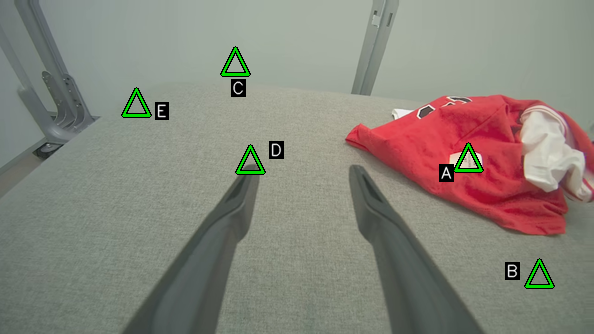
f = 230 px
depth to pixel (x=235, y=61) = 73.7 centimeters
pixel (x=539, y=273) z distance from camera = 19.7 centimeters
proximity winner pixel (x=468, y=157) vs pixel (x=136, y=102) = Pixel (x=468, y=157)
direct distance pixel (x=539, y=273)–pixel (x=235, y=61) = 81.0 centimeters
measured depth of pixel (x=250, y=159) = 27.1 centimeters
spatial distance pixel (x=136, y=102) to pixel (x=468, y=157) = 50.2 centimeters
